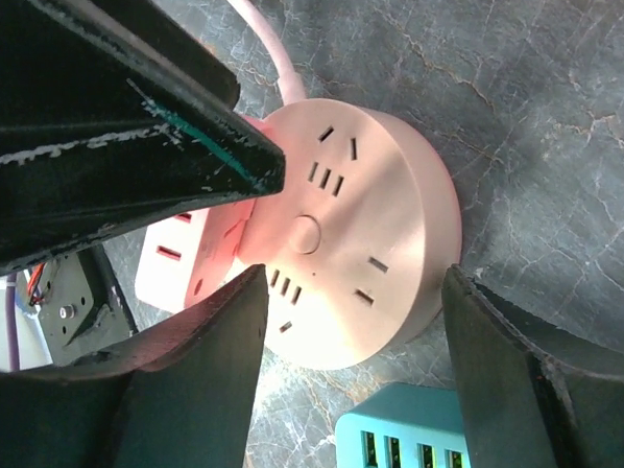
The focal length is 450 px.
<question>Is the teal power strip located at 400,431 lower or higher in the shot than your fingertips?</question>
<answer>Lower</answer>
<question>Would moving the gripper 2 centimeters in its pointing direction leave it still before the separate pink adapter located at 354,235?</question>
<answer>No</answer>
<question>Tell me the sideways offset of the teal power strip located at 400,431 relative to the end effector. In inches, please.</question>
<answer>Right: 0.6 inches</answer>
